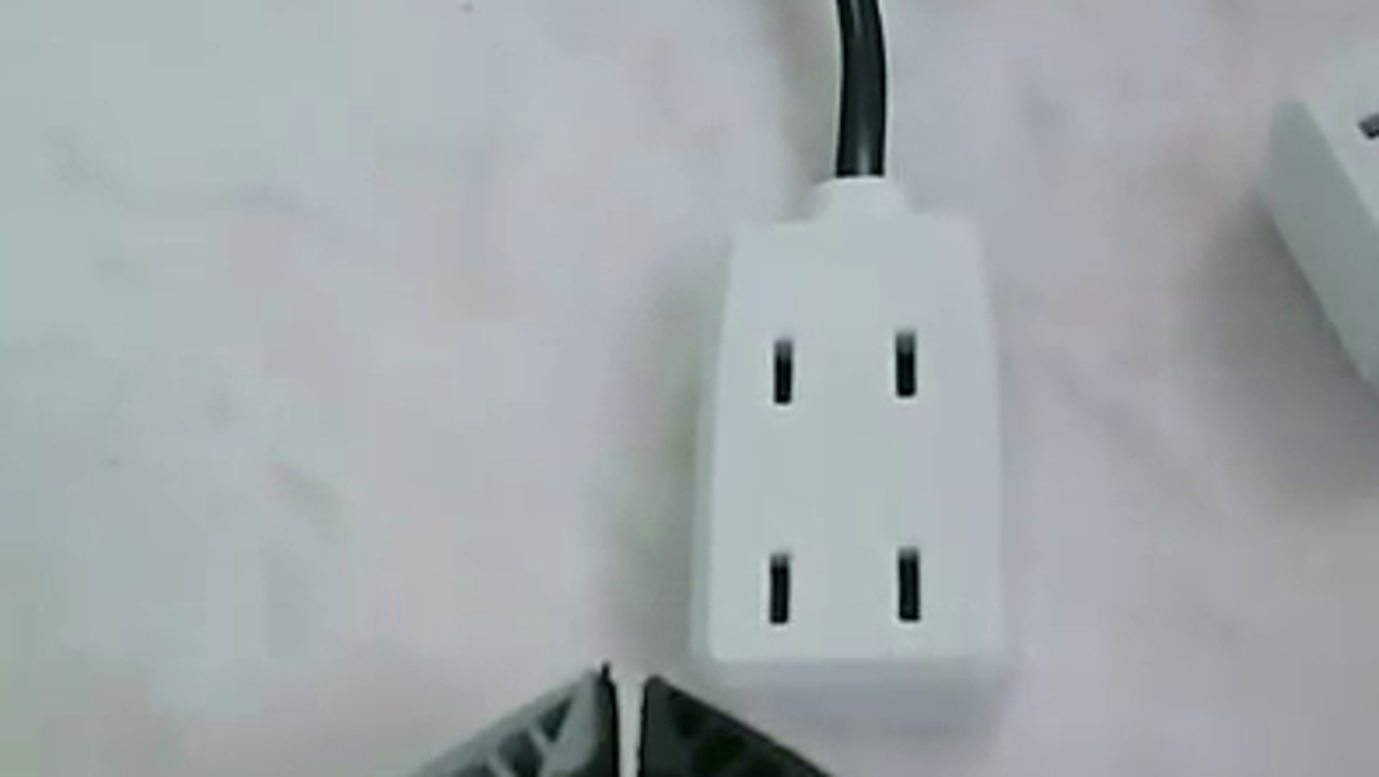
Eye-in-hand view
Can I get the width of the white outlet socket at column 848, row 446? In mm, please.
28 millimetres
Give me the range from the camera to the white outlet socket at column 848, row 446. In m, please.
0.148 metres
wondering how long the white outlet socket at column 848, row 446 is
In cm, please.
5.5 centimetres
